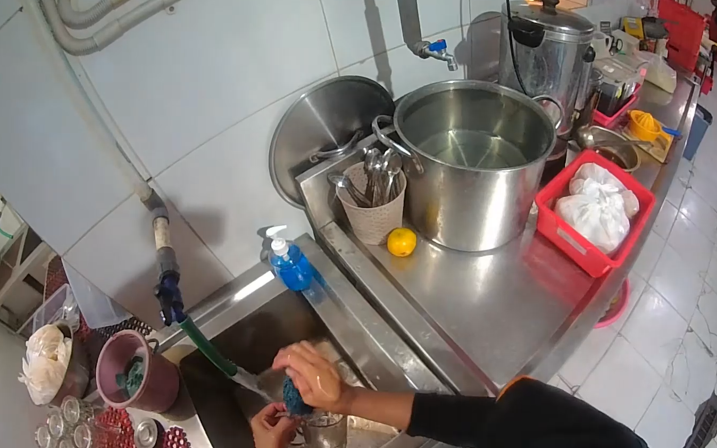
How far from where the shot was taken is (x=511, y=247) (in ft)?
2.223

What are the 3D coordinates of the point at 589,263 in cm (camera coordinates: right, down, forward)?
(48.0, 8.0, 55.5)

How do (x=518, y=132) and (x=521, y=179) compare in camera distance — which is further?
(x=518, y=132)

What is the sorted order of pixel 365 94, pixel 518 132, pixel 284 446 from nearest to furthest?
pixel 284 446 → pixel 365 94 → pixel 518 132

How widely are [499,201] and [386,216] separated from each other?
23.3 centimetres

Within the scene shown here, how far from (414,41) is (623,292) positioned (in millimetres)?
1288

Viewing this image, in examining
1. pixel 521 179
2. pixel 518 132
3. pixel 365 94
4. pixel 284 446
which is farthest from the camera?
pixel 518 132

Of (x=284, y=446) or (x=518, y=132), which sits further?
(x=518, y=132)

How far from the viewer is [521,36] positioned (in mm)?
551

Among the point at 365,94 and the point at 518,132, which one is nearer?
the point at 365,94

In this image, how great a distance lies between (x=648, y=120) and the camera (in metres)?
0.758

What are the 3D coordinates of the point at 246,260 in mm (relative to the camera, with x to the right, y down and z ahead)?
(-262, 84, 735)

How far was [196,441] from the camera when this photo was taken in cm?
50.2

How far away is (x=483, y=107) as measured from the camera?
938 millimetres

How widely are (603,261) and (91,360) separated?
1270mm

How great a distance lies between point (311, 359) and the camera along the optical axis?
0.427 meters

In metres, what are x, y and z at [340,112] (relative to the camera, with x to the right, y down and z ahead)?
(-0.038, -0.235, 0.667)

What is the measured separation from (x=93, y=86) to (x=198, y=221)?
1.138 ft

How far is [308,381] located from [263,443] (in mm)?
125

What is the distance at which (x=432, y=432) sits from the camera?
364mm

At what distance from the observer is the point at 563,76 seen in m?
0.567

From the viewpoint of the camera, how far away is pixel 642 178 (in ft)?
2.486

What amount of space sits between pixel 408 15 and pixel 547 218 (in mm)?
483
